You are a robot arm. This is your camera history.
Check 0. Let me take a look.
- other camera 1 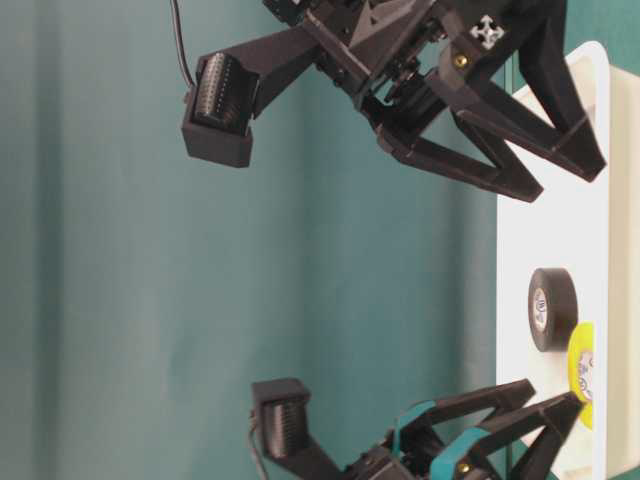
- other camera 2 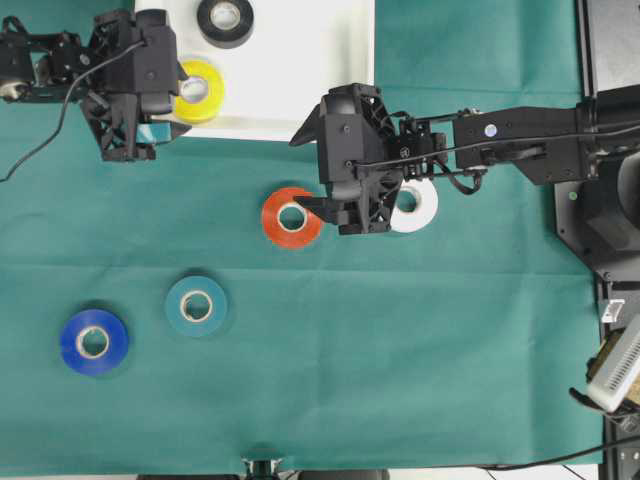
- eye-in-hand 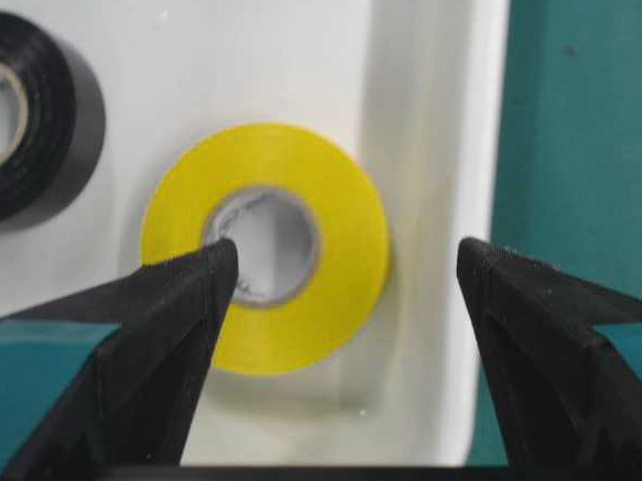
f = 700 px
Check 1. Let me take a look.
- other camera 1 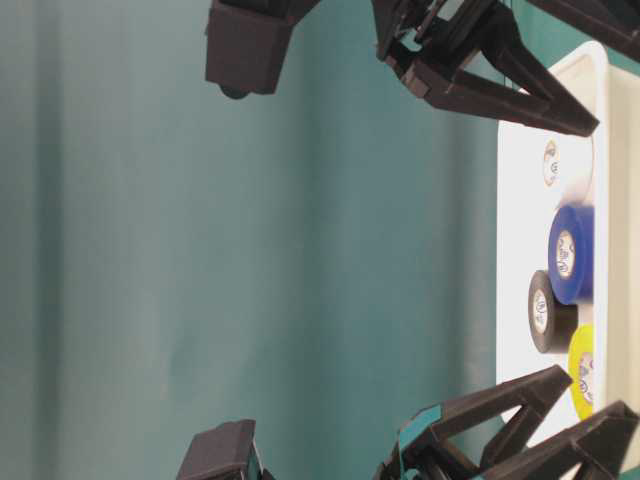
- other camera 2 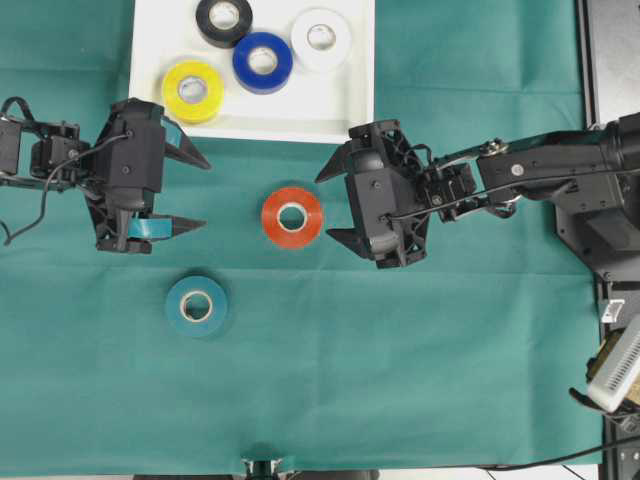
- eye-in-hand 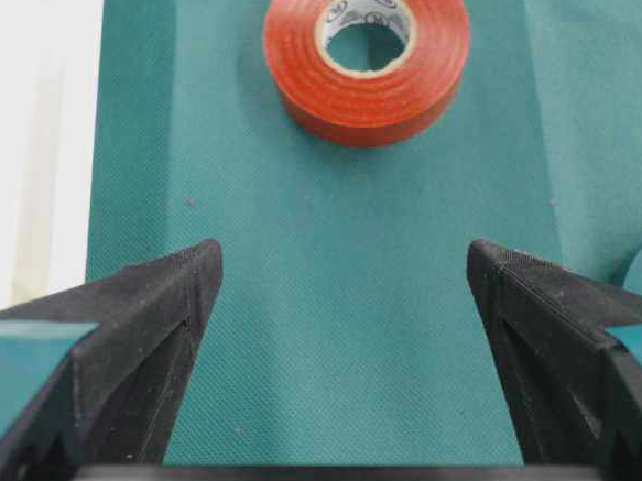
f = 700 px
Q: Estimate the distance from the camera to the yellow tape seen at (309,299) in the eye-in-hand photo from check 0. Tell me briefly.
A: Around 8.0 in.
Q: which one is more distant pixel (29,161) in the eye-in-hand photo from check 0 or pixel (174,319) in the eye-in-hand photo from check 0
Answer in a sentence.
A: Pixel (29,161) in the eye-in-hand photo from check 0, it's more distant.
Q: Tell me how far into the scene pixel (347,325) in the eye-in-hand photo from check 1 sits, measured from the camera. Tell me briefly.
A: 9.4 in from the camera.
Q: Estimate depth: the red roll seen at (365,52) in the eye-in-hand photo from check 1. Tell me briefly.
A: It's roughly 10.6 in from the lens.
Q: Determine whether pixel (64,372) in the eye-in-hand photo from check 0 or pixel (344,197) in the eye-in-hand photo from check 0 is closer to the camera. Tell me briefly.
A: Going with pixel (64,372) in the eye-in-hand photo from check 0.
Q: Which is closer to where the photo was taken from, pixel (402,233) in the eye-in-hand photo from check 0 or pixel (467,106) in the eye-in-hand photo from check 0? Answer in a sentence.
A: The nearer one is pixel (467,106) in the eye-in-hand photo from check 0.
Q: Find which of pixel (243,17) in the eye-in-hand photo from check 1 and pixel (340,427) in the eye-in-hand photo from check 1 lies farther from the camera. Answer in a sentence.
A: That would be pixel (243,17) in the eye-in-hand photo from check 1.
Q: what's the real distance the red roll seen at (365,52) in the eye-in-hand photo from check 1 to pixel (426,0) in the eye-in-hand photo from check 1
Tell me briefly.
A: Estimated: 1.2 in.
